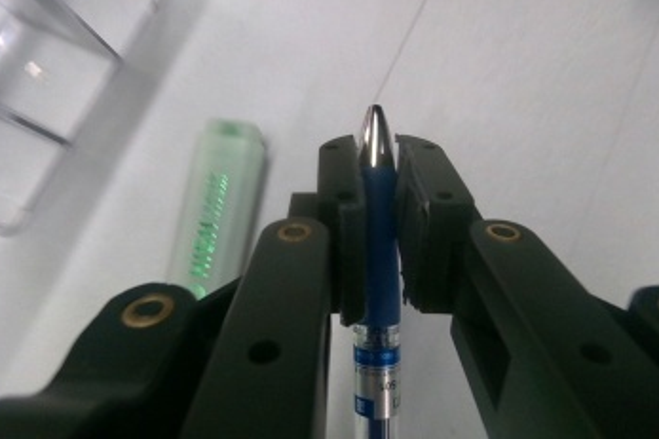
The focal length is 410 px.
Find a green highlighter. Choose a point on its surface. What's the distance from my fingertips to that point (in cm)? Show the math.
Where the fingertips would meet: pixel (365, 193), depth ≈ 10.8 cm
Green highlighter: pixel (217, 215), depth ≈ 14.6 cm
Ahead = object depth - fingertip depth = 14.6 - 10.8 = 3.8 cm
Right of the fingertips ≈ -5.1 cm
Down from the fingertips ≈ 0.6 cm
Distance = sqrt(ahead^2 + right^2 + down^2) = sqrt(3.8^2 + (-5.1)^2 + 0.6^2) = 6.4 cm
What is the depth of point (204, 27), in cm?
17.6
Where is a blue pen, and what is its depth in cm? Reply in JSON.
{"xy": [376, 352], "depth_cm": 9.5}
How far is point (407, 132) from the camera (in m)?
0.164
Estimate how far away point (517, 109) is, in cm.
16.4
